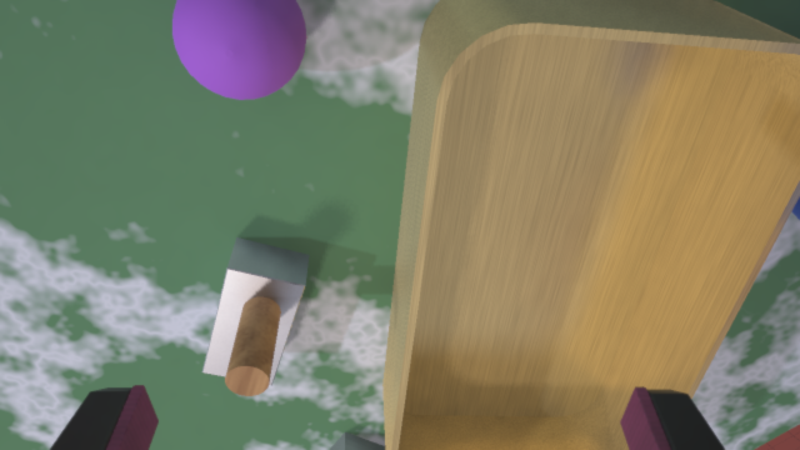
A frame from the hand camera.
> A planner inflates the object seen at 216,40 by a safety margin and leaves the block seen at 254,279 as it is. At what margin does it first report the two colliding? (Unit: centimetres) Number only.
7.7
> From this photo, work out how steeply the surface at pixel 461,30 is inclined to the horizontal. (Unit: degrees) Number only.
90
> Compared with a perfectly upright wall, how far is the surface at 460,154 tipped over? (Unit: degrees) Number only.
90
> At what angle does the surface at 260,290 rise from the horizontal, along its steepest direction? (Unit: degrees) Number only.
1
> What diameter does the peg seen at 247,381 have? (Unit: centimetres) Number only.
1.7
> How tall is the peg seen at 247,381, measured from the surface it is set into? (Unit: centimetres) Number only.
4.0
